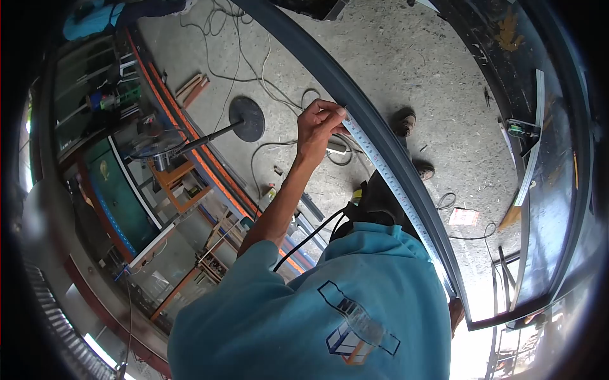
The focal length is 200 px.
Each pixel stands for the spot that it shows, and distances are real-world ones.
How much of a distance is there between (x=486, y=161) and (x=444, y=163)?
1.001 feet

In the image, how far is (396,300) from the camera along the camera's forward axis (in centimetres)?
21.1

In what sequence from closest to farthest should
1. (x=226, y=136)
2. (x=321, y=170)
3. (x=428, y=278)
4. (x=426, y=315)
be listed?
(x=426, y=315) → (x=428, y=278) → (x=321, y=170) → (x=226, y=136)

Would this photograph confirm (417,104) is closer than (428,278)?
No

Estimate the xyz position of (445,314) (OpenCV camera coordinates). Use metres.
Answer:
(0.218, 0.207, 0.207)

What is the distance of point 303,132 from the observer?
31.0 cm

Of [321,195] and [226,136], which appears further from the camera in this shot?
[226,136]

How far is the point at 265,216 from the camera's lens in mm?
343

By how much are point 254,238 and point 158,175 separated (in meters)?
2.015

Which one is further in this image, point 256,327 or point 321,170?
point 321,170

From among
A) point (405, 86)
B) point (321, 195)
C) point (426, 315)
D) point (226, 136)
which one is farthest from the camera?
point (226, 136)

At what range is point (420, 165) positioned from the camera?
3.367ft

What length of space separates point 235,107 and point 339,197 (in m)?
1.084

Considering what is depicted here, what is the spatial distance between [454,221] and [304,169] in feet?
4.420

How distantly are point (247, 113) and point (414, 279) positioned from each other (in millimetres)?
1466

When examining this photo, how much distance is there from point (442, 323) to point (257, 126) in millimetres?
1509

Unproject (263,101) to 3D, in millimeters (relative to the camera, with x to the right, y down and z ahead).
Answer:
(-343, -620, 1285)

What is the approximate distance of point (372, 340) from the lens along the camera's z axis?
0.494 feet

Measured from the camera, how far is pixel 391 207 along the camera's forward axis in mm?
431

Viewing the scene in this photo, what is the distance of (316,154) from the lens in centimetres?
31.6

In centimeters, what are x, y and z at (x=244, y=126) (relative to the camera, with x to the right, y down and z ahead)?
(-52.7, -47.9, 143.2)

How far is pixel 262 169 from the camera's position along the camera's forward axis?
1.658m

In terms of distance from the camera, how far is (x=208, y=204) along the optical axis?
8.551 ft
